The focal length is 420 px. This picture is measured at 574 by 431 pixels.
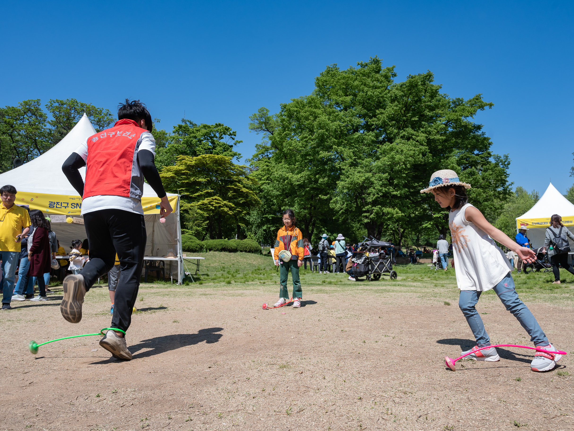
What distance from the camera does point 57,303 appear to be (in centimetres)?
834

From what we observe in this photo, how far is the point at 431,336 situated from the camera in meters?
4.66

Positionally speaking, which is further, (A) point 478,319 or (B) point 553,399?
(A) point 478,319

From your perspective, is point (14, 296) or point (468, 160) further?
point (468, 160)

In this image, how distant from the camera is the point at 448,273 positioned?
1772cm

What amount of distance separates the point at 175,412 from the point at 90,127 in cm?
1597

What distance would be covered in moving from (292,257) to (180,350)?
11.6 ft

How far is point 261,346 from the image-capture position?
4.30m

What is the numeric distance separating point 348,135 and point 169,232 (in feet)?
58.0

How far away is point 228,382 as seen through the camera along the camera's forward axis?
3105 millimetres

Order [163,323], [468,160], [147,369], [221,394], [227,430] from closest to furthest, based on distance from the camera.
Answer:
[227,430], [221,394], [147,369], [163,323], [468,160]

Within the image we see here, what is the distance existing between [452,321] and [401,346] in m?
1.86

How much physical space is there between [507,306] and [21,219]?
7786mm

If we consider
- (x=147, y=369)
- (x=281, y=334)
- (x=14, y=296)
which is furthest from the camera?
(x=14, y=296)

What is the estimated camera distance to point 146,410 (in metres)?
2.59

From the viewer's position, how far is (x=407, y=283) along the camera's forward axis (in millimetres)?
13157

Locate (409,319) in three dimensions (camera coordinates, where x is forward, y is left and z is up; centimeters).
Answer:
(586, -172, -146)

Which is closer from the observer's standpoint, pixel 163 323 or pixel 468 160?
pixel 163 323

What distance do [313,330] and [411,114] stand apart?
88.0ft

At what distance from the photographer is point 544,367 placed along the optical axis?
10.4 ft

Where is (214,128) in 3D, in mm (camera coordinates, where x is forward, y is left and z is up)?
(46685, 7918, 9583)

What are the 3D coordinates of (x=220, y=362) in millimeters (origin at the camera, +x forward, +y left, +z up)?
(3679, 577, -1273)

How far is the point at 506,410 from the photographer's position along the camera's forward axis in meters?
2.44
